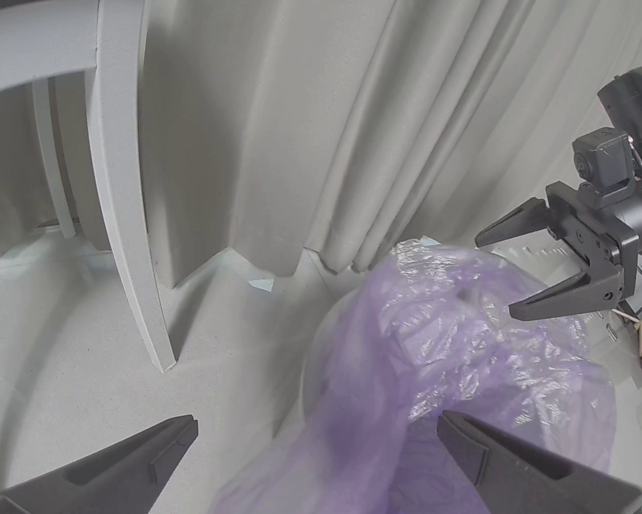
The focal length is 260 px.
The surface at (417, 71) sits 32.0cm from the camera.
Of the pair the surface at (193, 321) and the surface at (116, 409), the one farther out is the surface at (193, 321).
From the look of it, the surface at (268, 166) is 38.8cm from the camera.
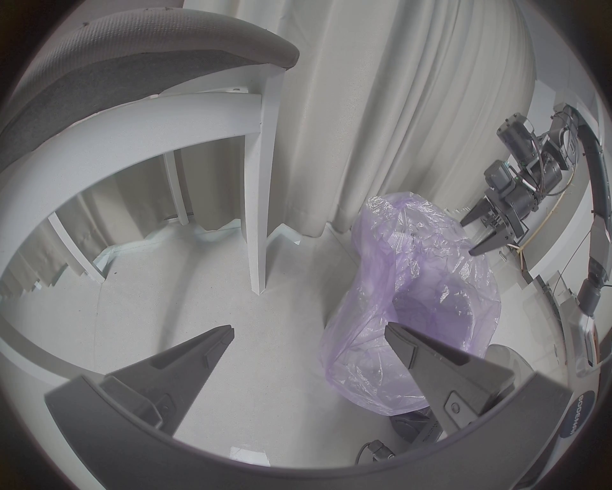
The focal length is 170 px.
The surface at (316, 181) sits 43.2cm from the camera.
Of the pair the surface at (433, 154) and the surface at (286, 144), the one farther out is the surface at (433, 154).
From the look of it, the surface at (257, 283) is 35.6cm from the camera.
